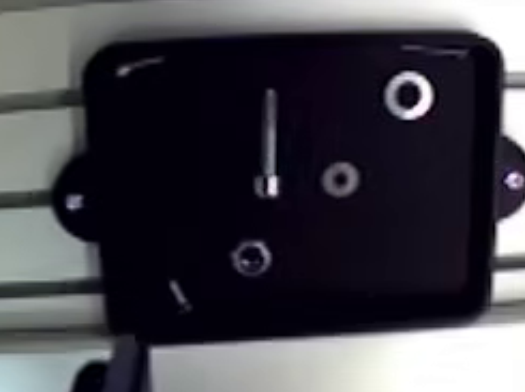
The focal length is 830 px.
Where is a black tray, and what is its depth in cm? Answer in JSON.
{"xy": [429, 243], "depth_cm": 41.5}
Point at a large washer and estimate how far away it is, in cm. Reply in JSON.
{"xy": [408, 95], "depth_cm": 38.6}
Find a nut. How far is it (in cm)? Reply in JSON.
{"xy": [253, 258], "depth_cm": 41.5}
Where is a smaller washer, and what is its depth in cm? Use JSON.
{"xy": [339, 178], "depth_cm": 40.2}
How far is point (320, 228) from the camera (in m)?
0.411
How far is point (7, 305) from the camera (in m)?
0.434
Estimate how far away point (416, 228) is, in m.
0.413
